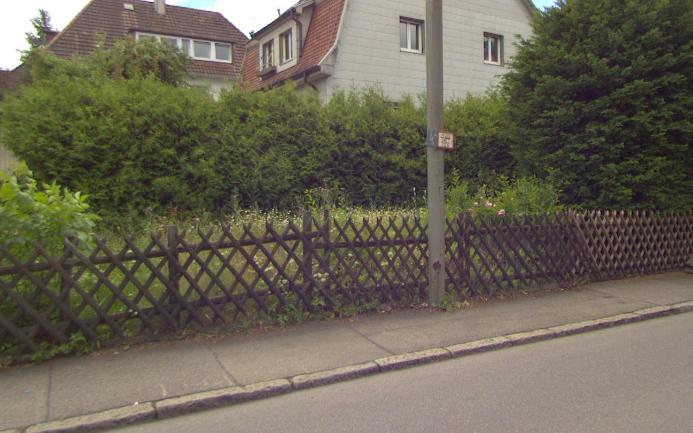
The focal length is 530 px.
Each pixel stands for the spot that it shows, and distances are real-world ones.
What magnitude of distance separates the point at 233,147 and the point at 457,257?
183 inches

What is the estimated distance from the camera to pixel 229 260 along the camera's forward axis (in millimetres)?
5896

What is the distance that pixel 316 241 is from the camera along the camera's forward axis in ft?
19.5

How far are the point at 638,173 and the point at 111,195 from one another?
8.56m

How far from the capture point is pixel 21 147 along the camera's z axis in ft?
26.7

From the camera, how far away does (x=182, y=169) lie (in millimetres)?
8980

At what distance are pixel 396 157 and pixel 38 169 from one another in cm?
632

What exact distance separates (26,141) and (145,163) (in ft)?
5.57

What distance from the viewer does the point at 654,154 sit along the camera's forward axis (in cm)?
854

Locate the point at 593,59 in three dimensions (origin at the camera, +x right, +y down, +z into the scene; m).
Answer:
(4.13, -2.53, 8.54)

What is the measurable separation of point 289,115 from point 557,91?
199 inches

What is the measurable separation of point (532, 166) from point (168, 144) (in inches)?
265

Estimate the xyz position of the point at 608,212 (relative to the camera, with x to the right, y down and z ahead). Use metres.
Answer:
(4.20, -0.06, 8.31)

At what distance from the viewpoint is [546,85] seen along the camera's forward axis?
9.89 m

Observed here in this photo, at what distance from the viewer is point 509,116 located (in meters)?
11.4

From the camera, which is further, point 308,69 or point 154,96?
point 308,69

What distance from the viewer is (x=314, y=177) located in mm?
10391

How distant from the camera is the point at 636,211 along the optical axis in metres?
8.93

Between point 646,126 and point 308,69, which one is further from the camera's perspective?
point 308,69

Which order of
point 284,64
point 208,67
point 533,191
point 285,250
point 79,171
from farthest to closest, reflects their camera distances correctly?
point 208,67
point 284,64
point 533,191
point 79,171
point 285,250

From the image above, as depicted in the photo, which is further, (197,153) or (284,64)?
(284,64)

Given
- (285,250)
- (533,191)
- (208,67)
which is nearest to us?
(285,250)

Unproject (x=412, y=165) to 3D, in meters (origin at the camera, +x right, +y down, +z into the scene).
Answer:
(1.42, -1.05, 11.21)
